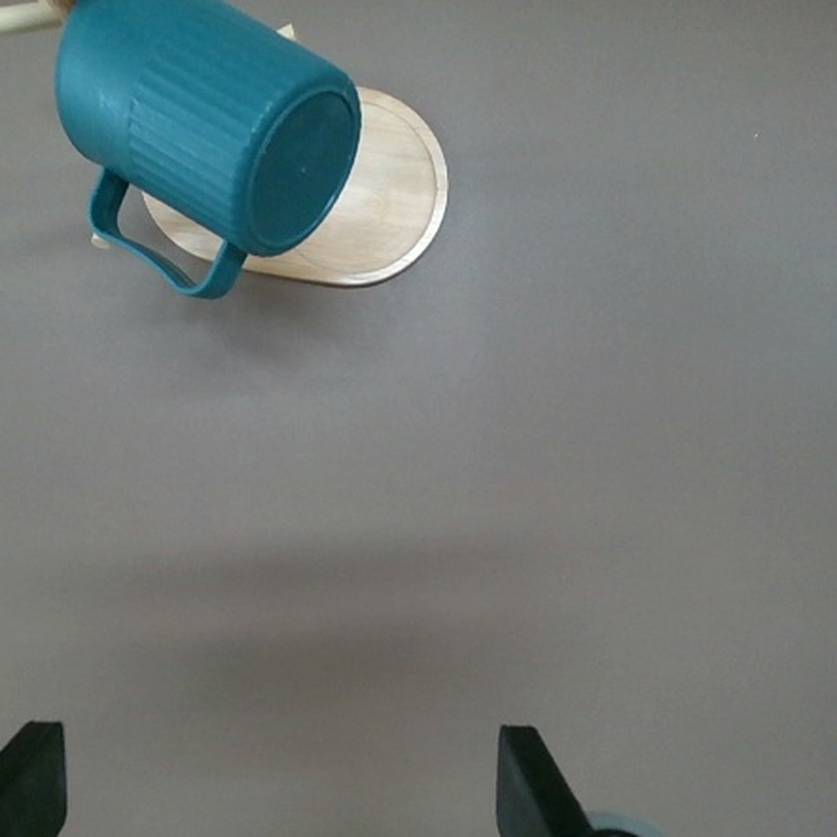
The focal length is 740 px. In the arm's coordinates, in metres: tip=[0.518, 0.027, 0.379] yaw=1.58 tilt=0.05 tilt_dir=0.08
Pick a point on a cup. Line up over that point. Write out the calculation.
Cup: at (195, 114)
Going straight down, the gripper lands at: (316, 476)
Offset right in the picture ≈ -0.035 m
Offset up in the picture ≈ 0.171 m
Picture right, in the arm's axes = (cos(yaw), sin(yaw)) = (cos(1.58), sin(1.58)) = (-0.009, 1.000)
Picture up, in the arm's axes = (-sin(yaw), cos(yaw)) = (-1.000, -0.009)
Move = offset right × picture right + offset up × picture up = -0.035 × (-0.009, 1.000) + 0.171 × (-1.000, -0.009) = (-0.171, -0.037) m
New position = tip + move = (0.518, 0.027) + (-0.171, -0.037) = (0.347, -0.010) m
Distance to move = √((-0.171)² + (-0.037)²) = 0.175 m
Already lined up (within 0.02 m)? 0.175 ≥ 0.02, so no
